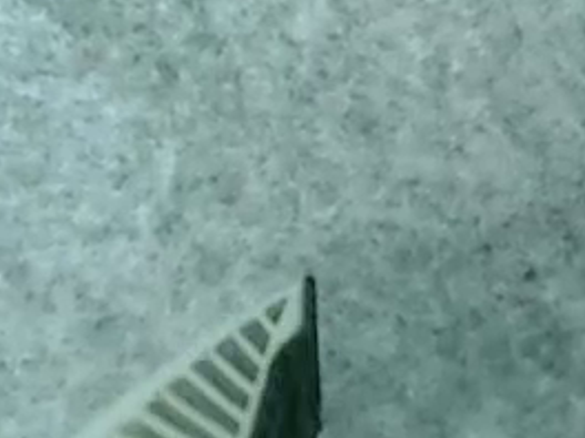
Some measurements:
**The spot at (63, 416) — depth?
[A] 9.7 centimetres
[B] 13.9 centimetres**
[B] 13.9 centimetres

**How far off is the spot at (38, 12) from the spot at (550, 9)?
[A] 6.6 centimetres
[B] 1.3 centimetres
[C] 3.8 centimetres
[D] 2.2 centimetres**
[A] 6.6 centimetres

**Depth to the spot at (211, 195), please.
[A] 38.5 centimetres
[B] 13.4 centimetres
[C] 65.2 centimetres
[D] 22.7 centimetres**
[B] 13.4 centimetres

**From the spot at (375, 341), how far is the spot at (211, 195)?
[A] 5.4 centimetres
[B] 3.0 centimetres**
[B] 3.0 centimetres

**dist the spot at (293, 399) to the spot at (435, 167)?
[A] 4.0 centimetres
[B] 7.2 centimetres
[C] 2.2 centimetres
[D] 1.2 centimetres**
[A] 4.0 centimetres

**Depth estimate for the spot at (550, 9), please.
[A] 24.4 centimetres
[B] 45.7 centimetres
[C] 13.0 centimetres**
[C] 13.0 centimetres

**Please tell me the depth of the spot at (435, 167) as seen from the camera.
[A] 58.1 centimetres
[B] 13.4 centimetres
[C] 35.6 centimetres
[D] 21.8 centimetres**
[B] 13.4 centimetres

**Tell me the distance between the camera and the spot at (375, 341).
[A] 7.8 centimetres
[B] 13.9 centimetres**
[B] 13.9 centimetres

